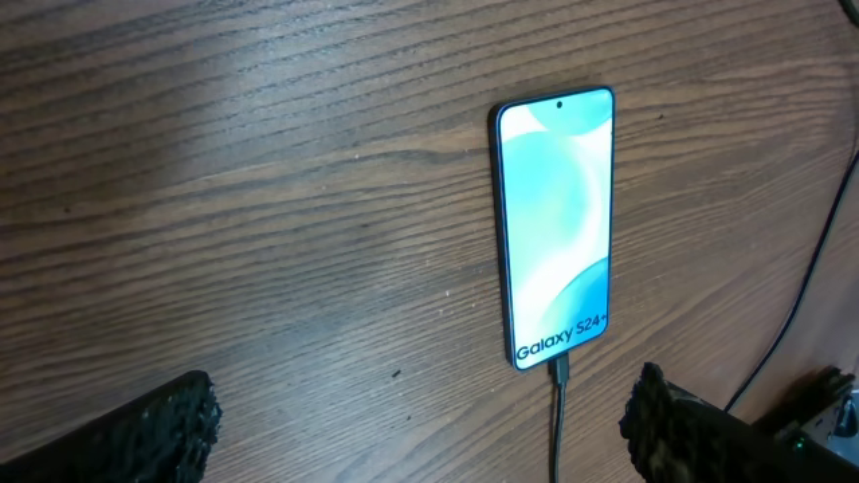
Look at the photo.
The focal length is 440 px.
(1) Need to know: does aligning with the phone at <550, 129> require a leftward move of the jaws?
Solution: Nope
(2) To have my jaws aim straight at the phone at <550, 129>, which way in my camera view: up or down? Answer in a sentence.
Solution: Pointing the TCP at the phone at <550, 129> means moving it in the image up.
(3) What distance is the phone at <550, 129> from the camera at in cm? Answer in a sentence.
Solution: The distance between the lens and the phone at <550, 129> is 21.8 cm.
